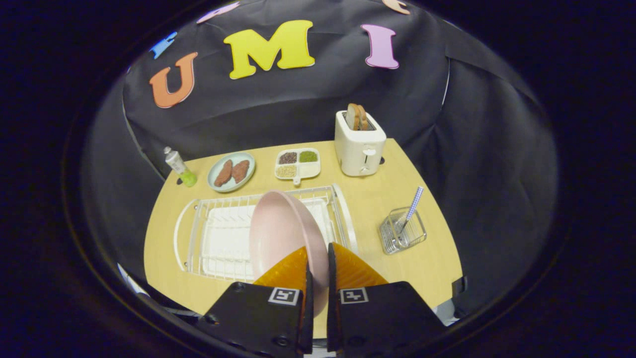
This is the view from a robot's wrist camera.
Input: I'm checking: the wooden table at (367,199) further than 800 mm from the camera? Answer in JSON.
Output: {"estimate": false}
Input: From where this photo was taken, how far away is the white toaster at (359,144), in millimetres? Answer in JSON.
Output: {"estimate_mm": 434}
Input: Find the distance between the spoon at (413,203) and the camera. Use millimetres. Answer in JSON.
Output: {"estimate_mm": 307}
